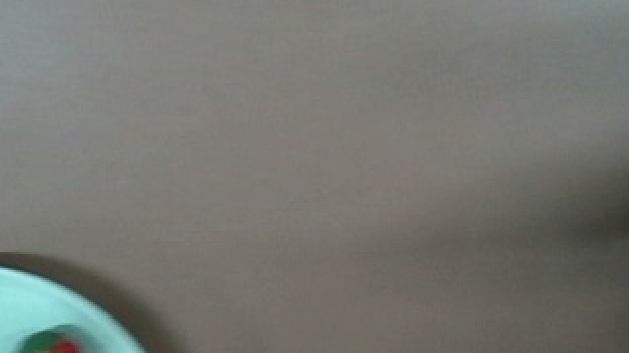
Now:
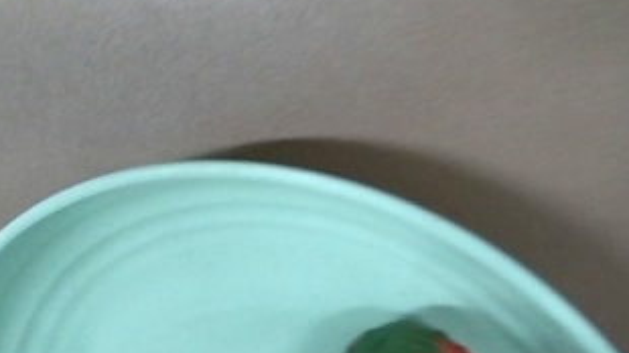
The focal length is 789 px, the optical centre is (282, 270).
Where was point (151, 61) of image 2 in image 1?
out of view
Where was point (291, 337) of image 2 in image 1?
out of view
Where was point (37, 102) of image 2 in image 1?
out of view
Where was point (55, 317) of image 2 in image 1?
out of view
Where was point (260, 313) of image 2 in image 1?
out of view
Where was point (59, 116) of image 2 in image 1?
out of view
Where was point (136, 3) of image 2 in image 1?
out of view
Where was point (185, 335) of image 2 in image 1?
out of view
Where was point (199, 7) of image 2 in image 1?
out of view
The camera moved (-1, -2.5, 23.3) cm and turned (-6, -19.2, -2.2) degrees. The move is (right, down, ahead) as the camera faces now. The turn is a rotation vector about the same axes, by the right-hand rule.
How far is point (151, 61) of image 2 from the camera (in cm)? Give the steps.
In image 1: out of view, so can't triangulate
Depth by eye ≈ 18.1 cm
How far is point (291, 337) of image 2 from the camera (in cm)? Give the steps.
In image 1: out of view, so can't triangulate
Depth by eye ≈ 19.0 cm
